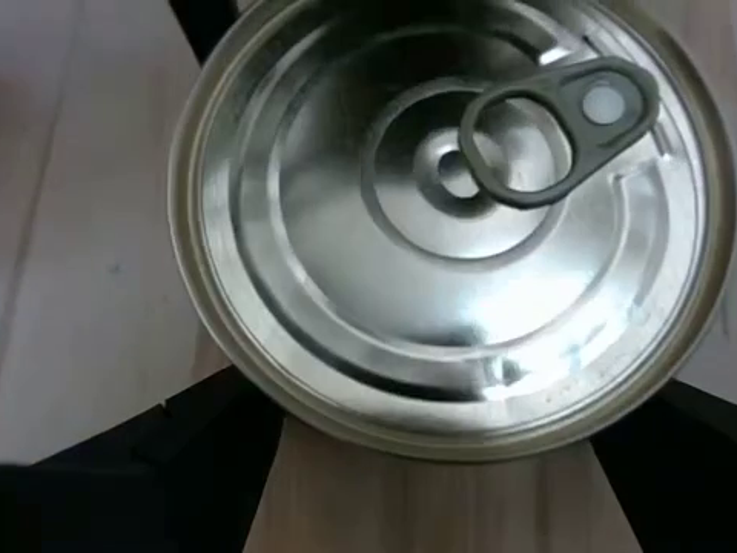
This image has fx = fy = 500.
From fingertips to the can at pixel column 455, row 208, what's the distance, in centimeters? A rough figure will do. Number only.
4

